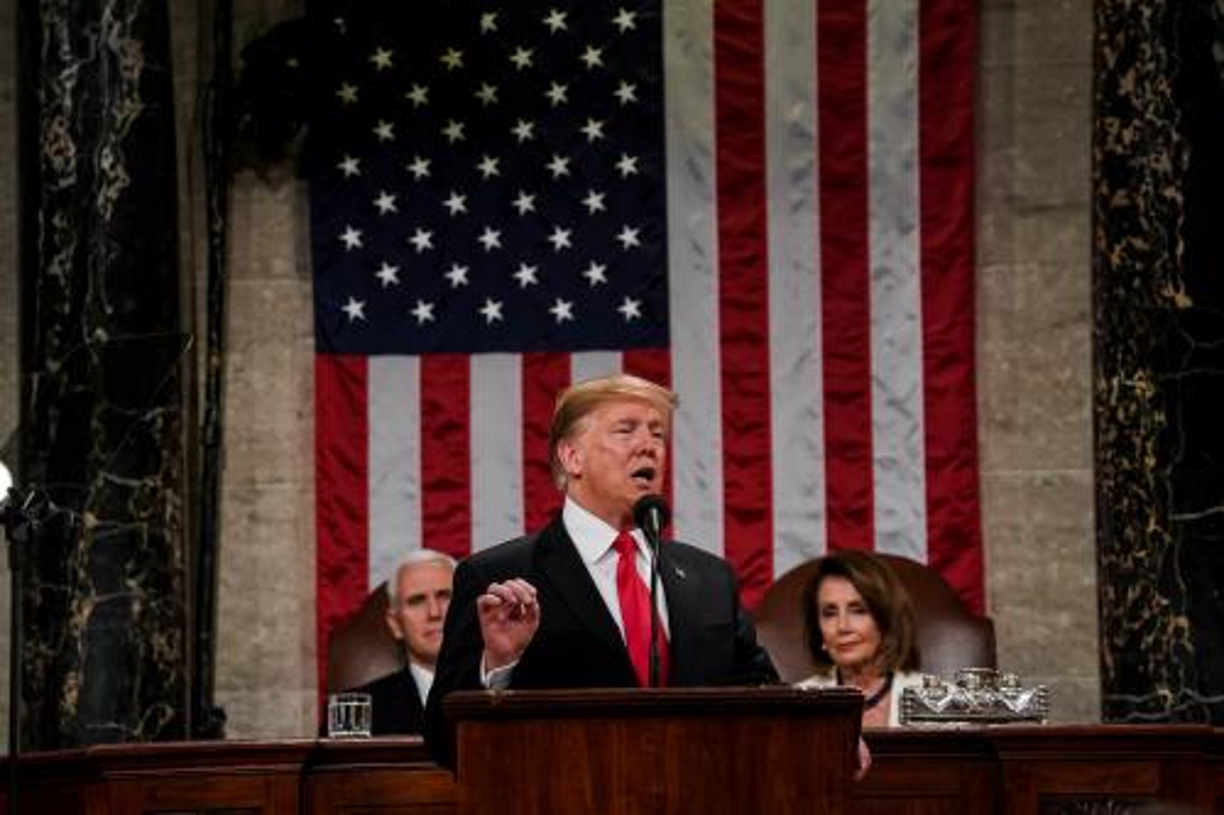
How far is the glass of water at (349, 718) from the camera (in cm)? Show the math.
Opposite edges: (349, 691), (349, 738)
True size: about 14.2 cm
Size in pixels = 738 - 691 = 47 px
Focal length: about 5060 px
Depth = focal length * true size / size in pixels = 5060 * 14.2 / 47 = 1528.8 cm
